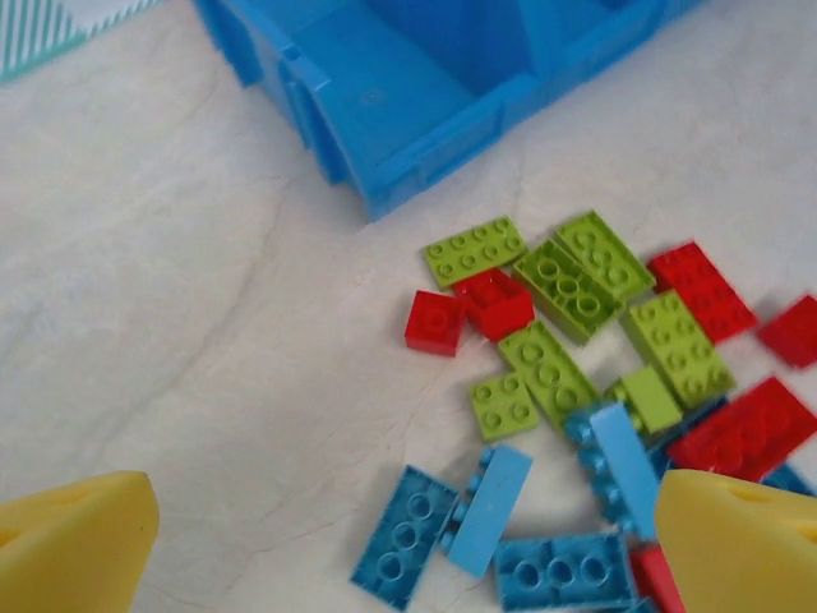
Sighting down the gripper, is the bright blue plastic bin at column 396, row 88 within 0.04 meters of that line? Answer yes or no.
No
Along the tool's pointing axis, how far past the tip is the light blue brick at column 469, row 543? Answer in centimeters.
9.9 centimeters
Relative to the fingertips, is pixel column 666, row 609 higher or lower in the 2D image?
Lower
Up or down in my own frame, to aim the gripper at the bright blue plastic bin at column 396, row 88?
Up
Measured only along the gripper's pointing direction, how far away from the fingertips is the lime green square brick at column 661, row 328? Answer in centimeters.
18.6 centimeters
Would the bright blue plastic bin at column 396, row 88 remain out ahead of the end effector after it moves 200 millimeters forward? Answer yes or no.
Yes
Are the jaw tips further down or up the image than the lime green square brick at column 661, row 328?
Down
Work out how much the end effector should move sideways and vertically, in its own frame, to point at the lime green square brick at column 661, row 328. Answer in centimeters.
15.1 centimeters right, 6.5 centimeters down
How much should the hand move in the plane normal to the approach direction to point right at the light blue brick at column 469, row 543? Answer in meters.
0.032 meters right, 0.135 meters down
